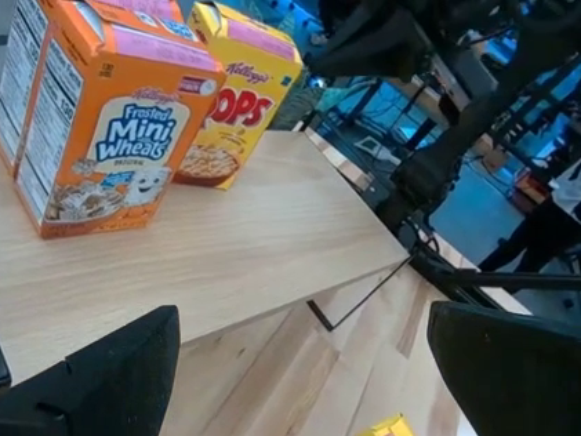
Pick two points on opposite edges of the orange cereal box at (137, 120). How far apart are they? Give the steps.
True size ≈ 8.3 cm
Edges: (34, 107), (198, 128)
Size in pixels = √((198 − 34)² + (128 − 107)²) = 165 px
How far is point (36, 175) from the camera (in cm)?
23.9
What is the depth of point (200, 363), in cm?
43.3
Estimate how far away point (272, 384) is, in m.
0.461
